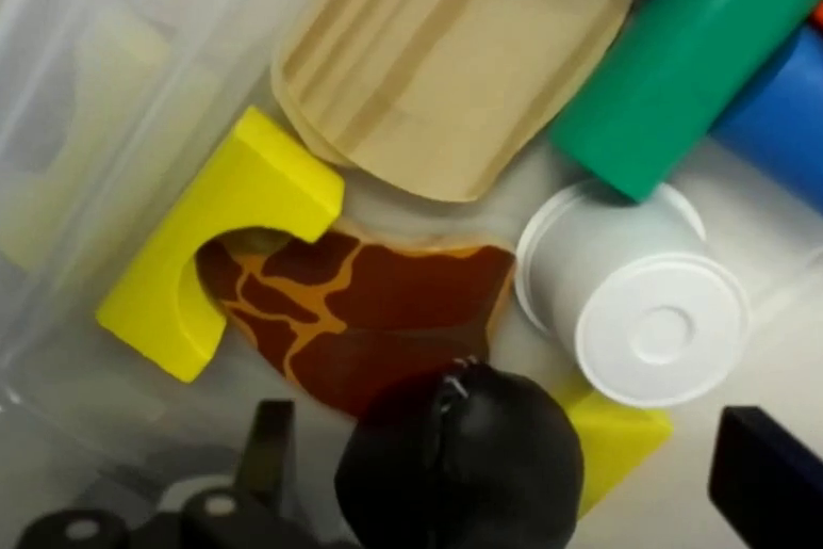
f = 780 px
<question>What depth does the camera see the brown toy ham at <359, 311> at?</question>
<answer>Roughly 20.3 centimetres</answer>
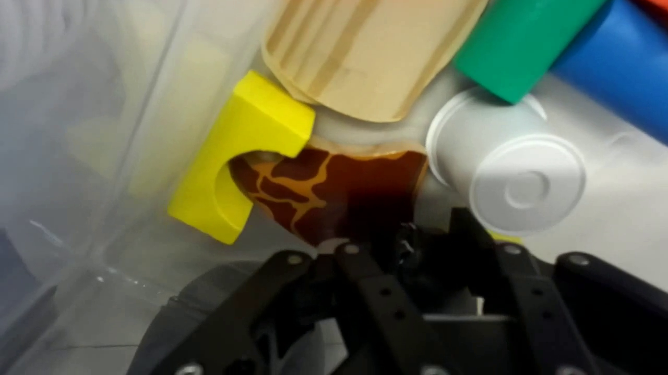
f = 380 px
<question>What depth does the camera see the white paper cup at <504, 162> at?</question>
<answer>Roughly 12.8 centimetres</answer>
